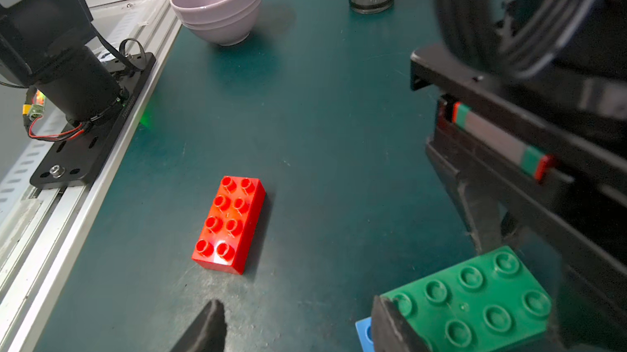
the green lego brick at (478, 308) forward separation from the jaw tips along the approach axis	0.019 meters.
sideways move to the green lego brick at (478, 308)	0.083 meters right.
